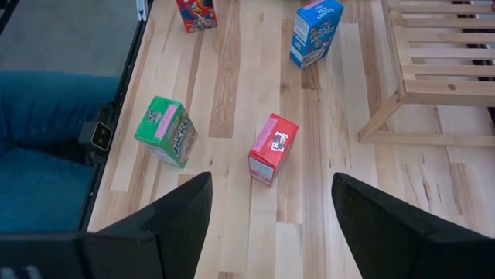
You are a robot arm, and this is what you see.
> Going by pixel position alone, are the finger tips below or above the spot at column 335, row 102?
below
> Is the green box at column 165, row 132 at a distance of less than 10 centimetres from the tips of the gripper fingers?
no
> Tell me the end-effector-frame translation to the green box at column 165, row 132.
left: 13.2 centimetres, down: 5.7 centimetres and forward: 24.3 centimetres
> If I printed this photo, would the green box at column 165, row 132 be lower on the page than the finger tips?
no
